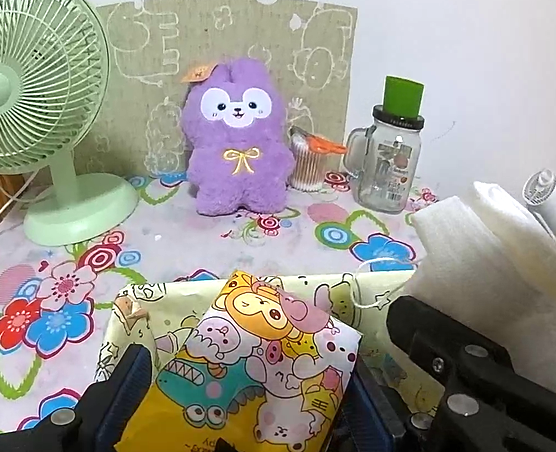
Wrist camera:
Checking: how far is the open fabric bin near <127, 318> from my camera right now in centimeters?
16.4 cm
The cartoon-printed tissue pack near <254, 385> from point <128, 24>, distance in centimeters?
50.3 cm
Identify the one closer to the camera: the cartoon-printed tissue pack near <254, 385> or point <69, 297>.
the cartoon-printed tissue pack near <254, 385>
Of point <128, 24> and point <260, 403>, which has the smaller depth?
point <260, 403>
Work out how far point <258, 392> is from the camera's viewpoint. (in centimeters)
8.1 cm
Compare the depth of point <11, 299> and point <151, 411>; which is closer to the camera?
point <151, 411>
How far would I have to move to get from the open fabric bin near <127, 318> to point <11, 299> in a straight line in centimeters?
22.7 cm
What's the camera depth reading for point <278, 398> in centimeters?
8.3 cm
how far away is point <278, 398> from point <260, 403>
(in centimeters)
0.6 cm
